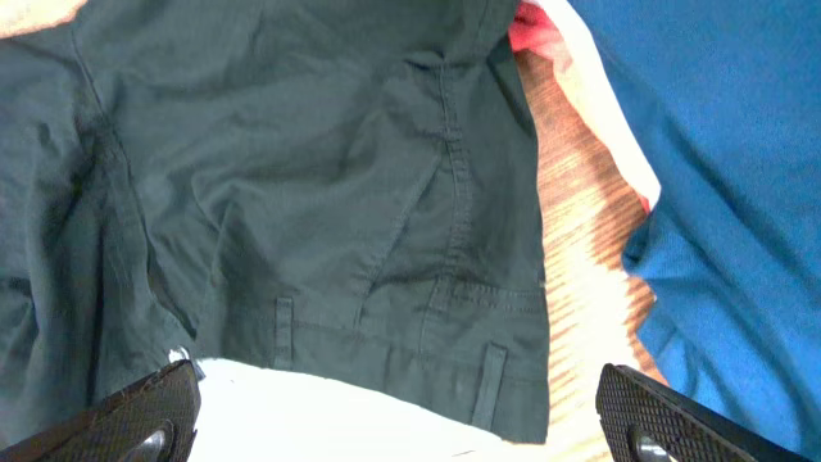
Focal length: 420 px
The dark fabric located at <270, 211> — how far ahead of the fingertips along the approach axis? Round it. Answer: 20 centimetres
Relative to the TCP, is the dark fabric located at <270, 211> off to the right? (Y/N) Answer: N
